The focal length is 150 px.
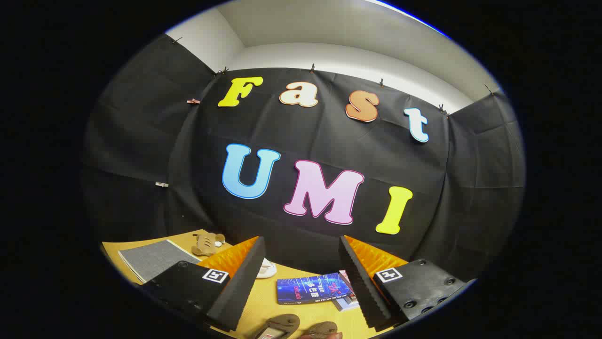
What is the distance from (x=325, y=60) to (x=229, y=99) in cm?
83.4

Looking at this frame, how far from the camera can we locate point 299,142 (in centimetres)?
79.3

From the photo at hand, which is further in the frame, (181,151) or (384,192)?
(181,151)

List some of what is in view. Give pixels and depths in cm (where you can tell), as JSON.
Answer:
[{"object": "small brown plush toy", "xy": [206, 243], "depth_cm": 57.9}, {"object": "grey mat", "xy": [153, 258]}, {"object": "blue book", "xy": [308, 288], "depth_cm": 43.8}, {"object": "worktop", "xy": [268, 301]}]

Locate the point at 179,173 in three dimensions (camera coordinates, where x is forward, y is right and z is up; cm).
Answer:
(83.4, -90.8, 1.8)

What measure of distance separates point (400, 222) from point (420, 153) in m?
0.47

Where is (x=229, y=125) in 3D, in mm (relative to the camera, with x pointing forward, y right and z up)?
(863, -492, 371)

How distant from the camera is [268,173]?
0.79 meters

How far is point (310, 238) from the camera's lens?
28.63 inches

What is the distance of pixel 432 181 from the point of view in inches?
27.36

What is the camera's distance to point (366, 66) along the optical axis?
2.831ft

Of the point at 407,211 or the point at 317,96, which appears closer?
the point at 407,211

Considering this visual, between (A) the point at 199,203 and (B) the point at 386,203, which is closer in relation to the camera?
(B) the point at 386,203

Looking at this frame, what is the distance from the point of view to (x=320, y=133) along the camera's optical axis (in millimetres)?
787

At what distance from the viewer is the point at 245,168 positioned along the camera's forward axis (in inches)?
31.73

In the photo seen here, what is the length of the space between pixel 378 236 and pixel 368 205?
0.21 meters

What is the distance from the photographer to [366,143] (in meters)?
0.76

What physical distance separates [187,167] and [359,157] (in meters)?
1.12
